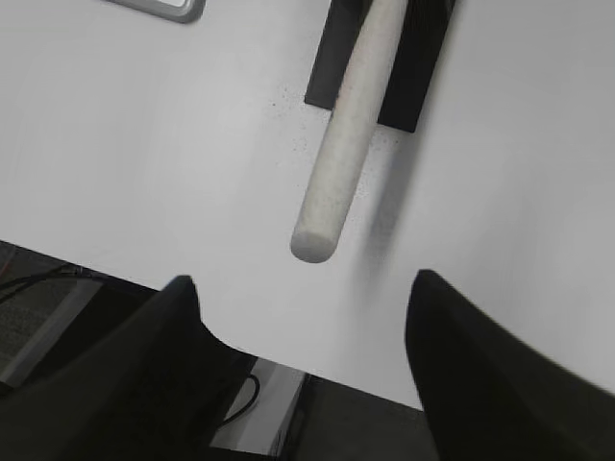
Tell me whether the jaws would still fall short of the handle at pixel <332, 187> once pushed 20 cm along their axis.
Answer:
no
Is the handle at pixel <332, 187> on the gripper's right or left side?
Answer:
For the handle at pixel <332, 187>, it's right.
